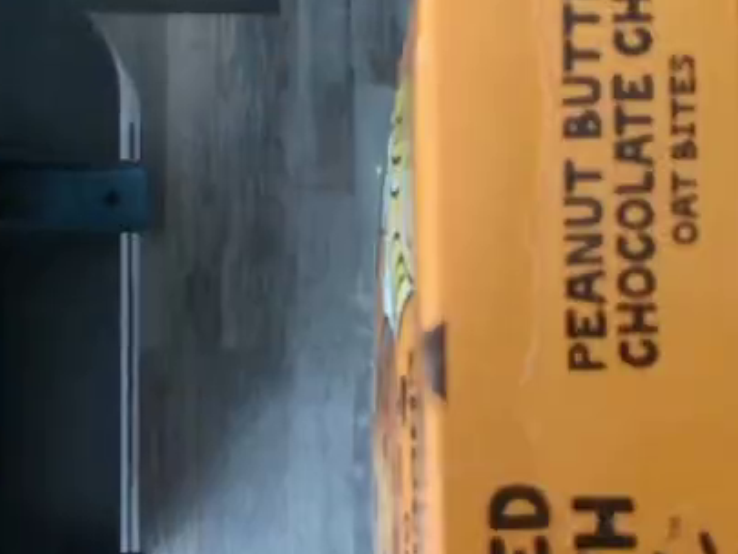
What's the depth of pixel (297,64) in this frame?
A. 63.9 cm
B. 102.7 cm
B.
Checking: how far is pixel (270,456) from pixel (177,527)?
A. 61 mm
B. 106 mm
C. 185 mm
B.
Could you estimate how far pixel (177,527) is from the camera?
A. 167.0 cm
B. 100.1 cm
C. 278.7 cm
B.
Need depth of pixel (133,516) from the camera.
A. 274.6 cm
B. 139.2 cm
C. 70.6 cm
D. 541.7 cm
C.
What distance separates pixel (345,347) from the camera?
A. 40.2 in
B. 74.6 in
A.
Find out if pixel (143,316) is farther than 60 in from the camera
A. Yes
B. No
B.
